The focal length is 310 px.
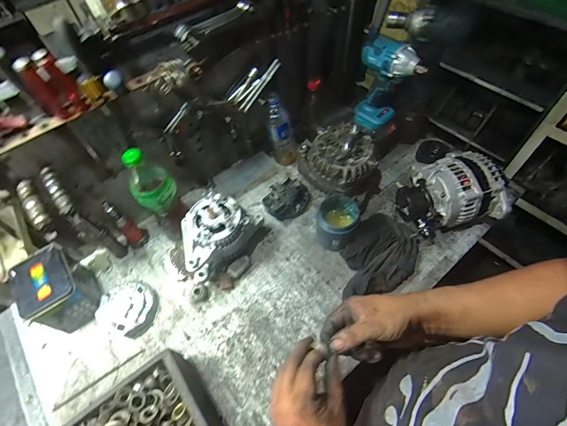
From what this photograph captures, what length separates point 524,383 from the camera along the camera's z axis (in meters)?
0.238

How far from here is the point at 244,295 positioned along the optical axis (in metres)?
0.671

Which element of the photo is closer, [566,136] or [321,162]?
[321,162]

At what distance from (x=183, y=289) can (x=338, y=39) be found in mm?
731

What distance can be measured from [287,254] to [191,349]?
281 millimetres

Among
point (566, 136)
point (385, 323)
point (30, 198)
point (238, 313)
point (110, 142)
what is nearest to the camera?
point (385, 323)

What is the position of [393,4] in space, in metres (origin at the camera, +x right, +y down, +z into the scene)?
(0.535, -1.017, 1.500)

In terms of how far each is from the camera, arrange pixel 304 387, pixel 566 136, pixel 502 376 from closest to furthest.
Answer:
1. pixel 502 376
2. pixel 304 387
3. pixel 566 136

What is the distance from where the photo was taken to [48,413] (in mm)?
580

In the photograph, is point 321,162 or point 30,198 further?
point 321,162

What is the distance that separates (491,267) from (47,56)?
1.872 metres

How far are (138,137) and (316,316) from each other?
0.507 m

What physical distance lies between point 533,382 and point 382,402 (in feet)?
0.647

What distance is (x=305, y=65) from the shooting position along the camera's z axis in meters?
0.756

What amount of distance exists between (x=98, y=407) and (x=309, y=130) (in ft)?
2.570

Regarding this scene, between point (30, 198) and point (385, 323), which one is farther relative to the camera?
point (30, 198)

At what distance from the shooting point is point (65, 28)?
0.425 meters

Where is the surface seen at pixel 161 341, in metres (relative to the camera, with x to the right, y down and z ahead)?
(-0.252, 0.265, 0.634)

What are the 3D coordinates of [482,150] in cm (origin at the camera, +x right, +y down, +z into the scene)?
(99.7, -31.4, 153.9)

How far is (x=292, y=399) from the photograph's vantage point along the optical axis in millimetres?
350

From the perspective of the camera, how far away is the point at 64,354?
2.070 ft

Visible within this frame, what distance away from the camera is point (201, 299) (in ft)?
2.192

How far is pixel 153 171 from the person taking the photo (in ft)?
1.951
